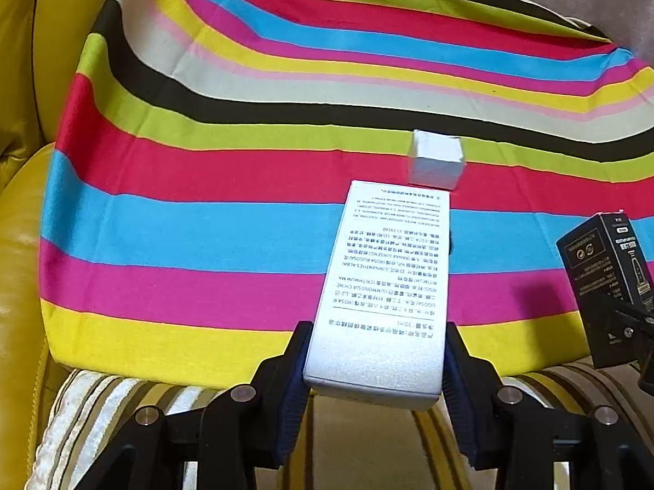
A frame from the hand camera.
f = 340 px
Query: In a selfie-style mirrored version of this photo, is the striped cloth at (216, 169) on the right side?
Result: Yes.
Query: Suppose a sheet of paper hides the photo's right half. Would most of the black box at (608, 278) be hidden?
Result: Yes.
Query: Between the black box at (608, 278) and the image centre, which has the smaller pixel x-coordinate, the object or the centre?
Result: The centre.
